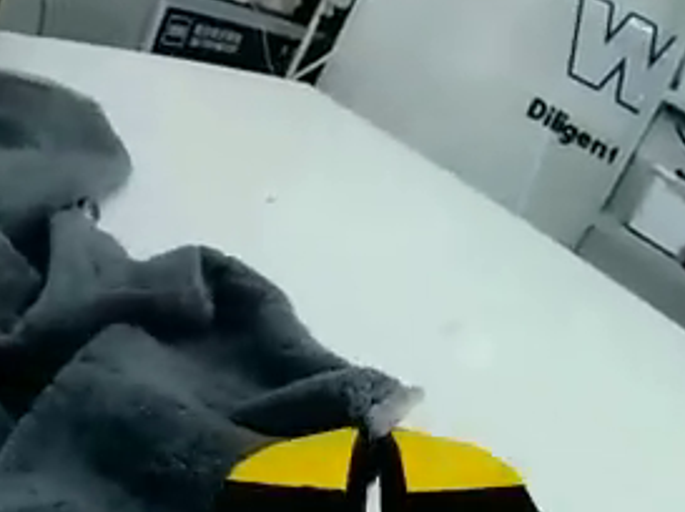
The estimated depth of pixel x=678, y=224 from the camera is 1.73 m.
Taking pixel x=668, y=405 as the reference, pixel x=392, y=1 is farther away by 2.12 m.
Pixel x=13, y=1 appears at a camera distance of 1.46 m.
